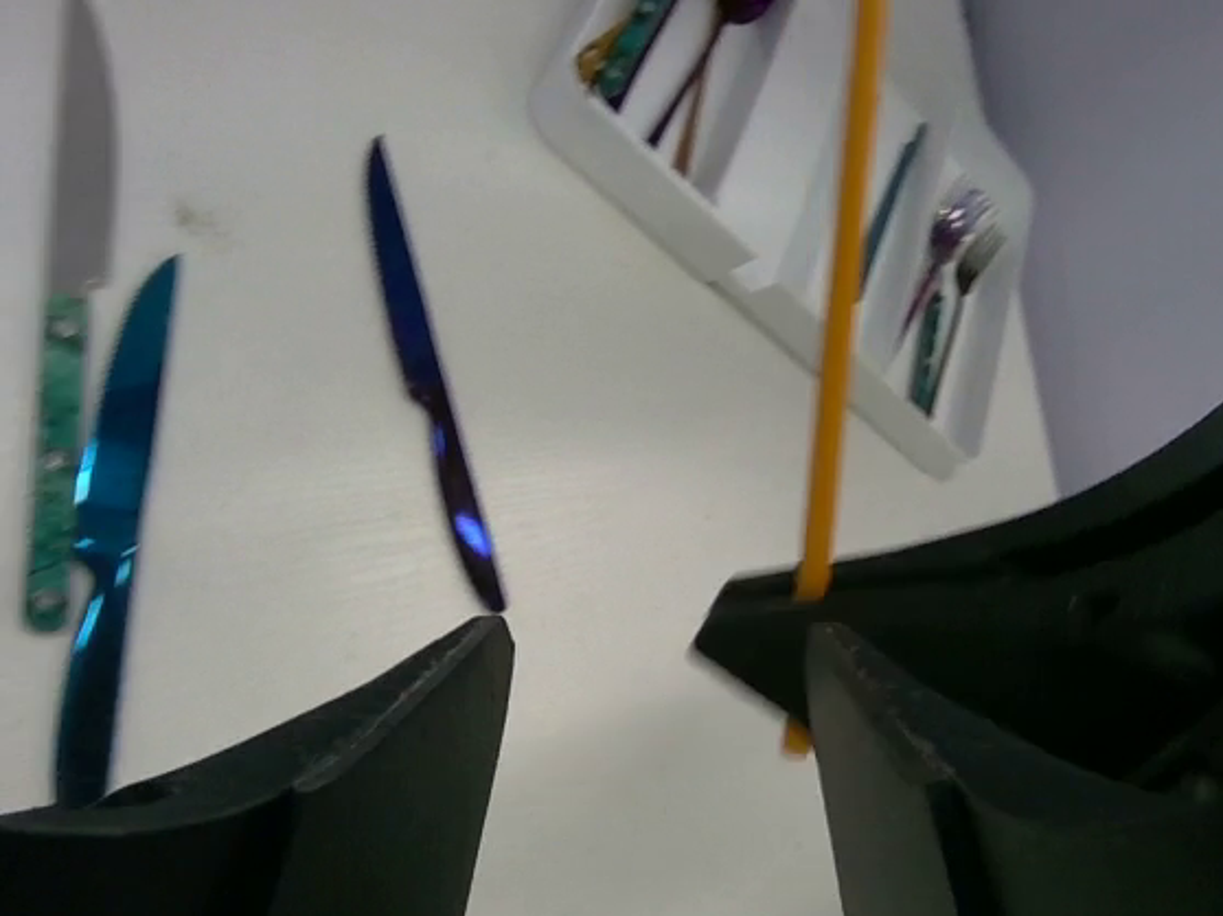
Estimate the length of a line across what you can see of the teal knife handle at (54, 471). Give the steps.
Actual span: about 11.3 cm
Edge pixels: (43, 630), (67, 296)
Span in the image = sqrt((67 - 43)^2 + (630 - 296)^2) = 335 px
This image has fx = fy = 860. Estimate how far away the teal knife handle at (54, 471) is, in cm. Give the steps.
Depth = focal length * actual span / span in the image = 860 * 11.3 / 335 = 29.0 cm
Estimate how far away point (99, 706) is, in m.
0.285
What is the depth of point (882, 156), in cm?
60.4
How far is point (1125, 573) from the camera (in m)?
0.145
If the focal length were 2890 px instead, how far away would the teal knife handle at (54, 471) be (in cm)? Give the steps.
Depth = focal length * actual span / span in the image = 2890 * 11.3 / 335 = 97.5 cm
